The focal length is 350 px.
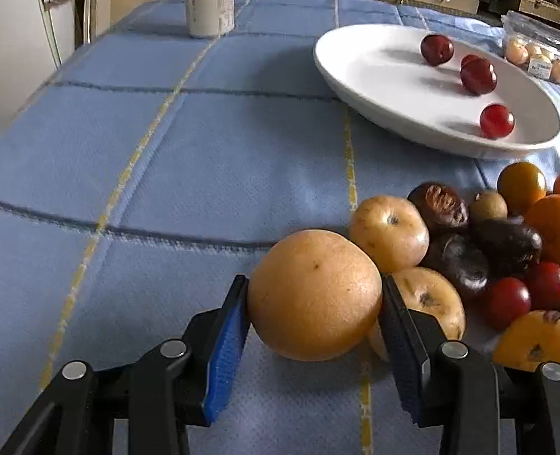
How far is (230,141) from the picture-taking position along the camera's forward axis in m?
0.249

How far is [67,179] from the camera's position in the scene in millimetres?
217

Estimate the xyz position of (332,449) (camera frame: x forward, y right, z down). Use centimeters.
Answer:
(12.4, 1.9, 9.5)

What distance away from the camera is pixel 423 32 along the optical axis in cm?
35.4

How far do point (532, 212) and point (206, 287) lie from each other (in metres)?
0.198

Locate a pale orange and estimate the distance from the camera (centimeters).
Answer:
(313, 293), 9.8 centimeters

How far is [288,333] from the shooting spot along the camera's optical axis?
9.8 centimetres

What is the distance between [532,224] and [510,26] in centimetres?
44.4

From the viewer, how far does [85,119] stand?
0.262m

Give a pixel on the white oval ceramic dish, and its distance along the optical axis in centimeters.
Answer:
[370, 77], 31.0 centimeters

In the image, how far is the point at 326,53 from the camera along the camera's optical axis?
296mm

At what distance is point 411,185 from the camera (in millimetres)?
223

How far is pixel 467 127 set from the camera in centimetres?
26.5

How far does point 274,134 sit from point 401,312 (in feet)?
0.634

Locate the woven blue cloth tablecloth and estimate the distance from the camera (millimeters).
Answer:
(213,150), 243 millimeters

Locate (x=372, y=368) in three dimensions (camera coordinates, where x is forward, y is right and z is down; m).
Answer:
(0.147, 0.041, 0.066)

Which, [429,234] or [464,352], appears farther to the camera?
[429,234]

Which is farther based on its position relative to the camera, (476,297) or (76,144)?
(76,144)

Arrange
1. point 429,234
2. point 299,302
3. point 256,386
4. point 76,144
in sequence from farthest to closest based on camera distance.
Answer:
point 76,144 → point 429,234 → point 256,386 → point 299,302

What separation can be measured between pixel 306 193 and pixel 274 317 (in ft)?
0.419
